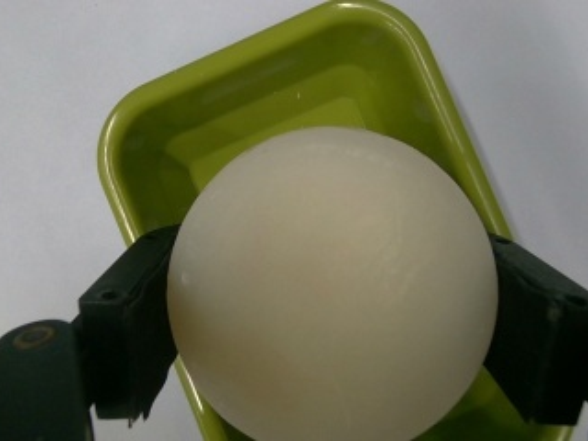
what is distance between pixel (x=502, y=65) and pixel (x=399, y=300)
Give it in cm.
10.8cm
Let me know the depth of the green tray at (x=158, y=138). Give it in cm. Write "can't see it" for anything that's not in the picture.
11.6cm
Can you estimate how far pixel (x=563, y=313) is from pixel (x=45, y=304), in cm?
15.6cm
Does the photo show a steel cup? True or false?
False
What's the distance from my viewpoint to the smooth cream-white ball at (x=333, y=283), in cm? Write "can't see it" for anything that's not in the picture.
6.5cm
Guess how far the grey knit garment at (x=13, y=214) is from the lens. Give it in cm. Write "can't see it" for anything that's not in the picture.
can't see it
